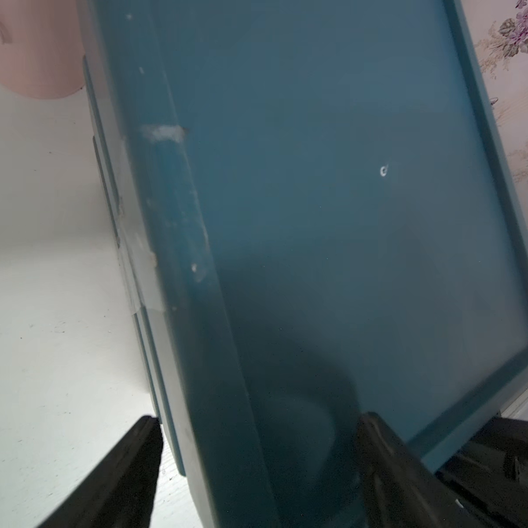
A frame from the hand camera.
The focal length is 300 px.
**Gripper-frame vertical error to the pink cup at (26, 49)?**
Up by 0.120 meters

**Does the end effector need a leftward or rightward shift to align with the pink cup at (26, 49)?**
Left

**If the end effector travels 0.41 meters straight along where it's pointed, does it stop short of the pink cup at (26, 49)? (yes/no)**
No

